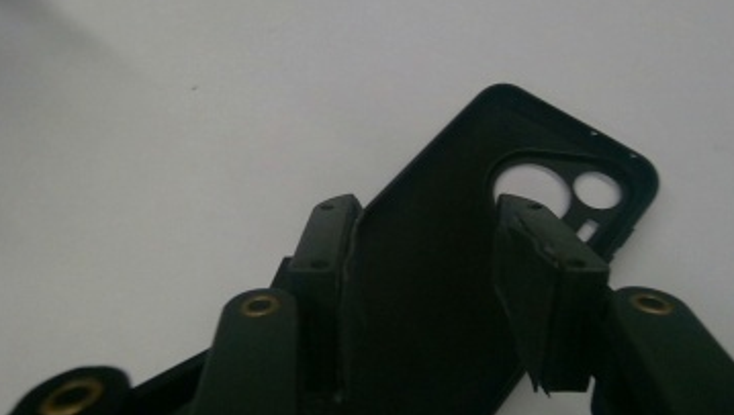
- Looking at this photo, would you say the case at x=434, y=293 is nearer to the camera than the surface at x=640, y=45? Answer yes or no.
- Yes.
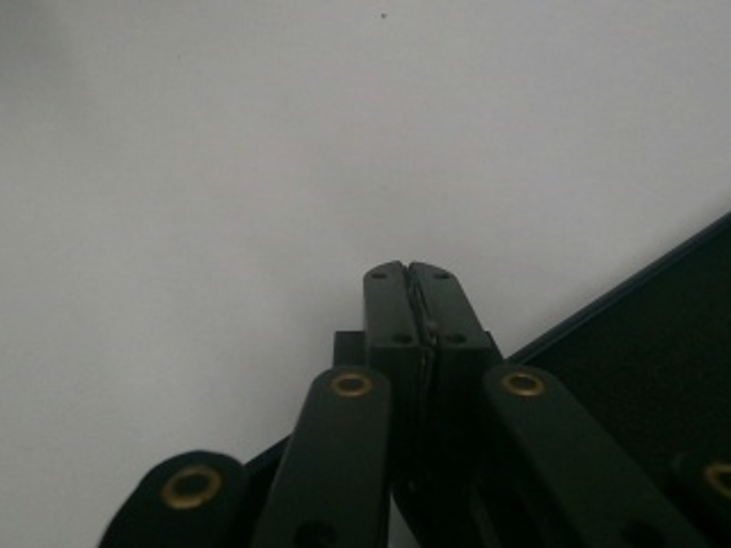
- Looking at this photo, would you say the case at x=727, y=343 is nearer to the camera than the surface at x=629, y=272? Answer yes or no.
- Yes.
